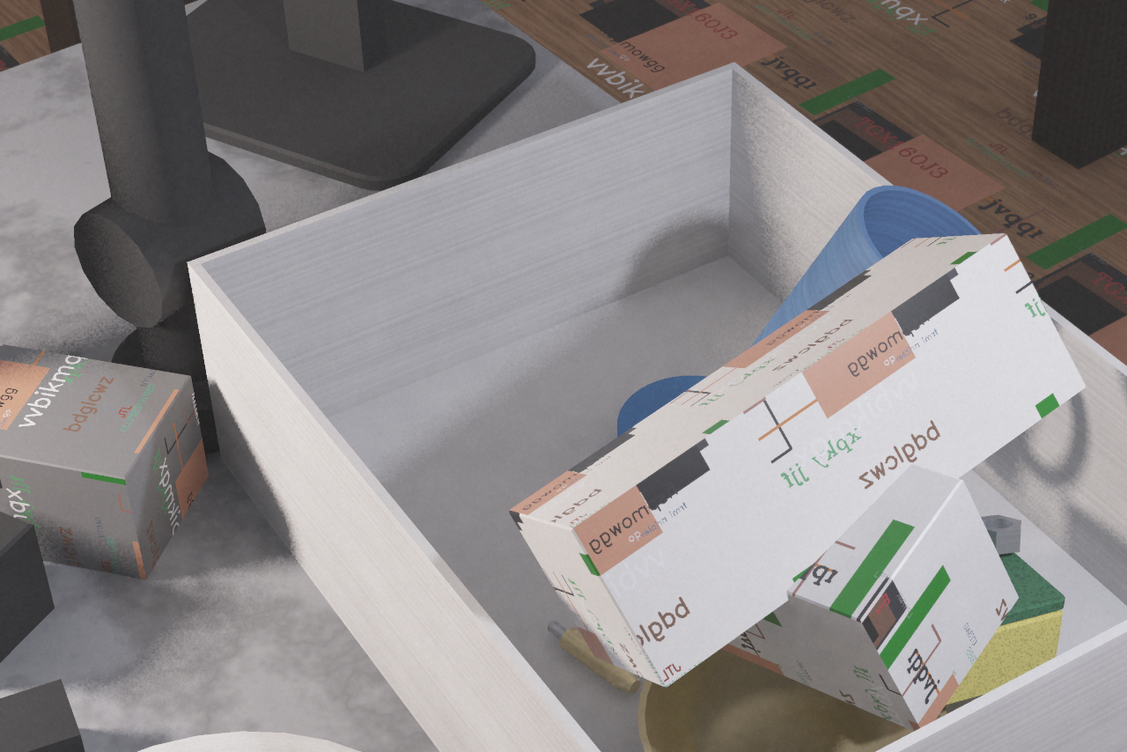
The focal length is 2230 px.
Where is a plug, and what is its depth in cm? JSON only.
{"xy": [597, 666], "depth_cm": 95.9}
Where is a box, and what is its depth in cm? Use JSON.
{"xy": [794, 450], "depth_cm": 81.6}
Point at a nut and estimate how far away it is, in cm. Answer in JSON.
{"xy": [1004, 533], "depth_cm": 91.5}
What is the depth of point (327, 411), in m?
1.099
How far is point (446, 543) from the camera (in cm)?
103.1
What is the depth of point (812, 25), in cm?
271.7
